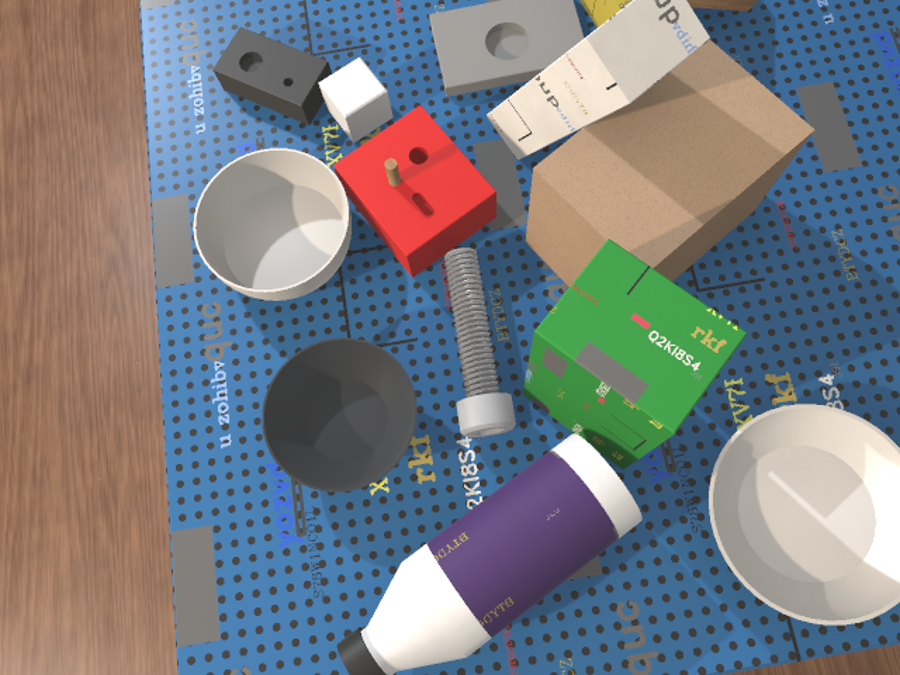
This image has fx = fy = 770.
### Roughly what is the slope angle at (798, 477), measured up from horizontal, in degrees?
0 deg

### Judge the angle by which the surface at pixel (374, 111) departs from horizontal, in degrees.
90 deg

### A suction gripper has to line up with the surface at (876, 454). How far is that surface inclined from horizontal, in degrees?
42 deg

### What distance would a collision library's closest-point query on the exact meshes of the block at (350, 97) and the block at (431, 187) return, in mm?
23 mm

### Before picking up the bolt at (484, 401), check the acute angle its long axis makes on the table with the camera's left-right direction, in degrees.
82 deg

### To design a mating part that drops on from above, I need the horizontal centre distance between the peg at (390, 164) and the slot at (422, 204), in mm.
23 mm

